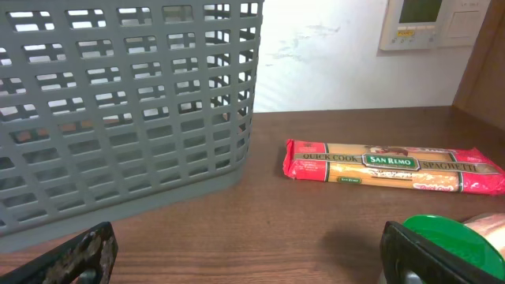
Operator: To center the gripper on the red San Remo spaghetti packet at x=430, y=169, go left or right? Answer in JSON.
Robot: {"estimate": "right"}
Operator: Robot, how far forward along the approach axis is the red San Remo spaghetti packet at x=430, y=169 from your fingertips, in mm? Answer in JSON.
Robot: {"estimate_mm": 245}
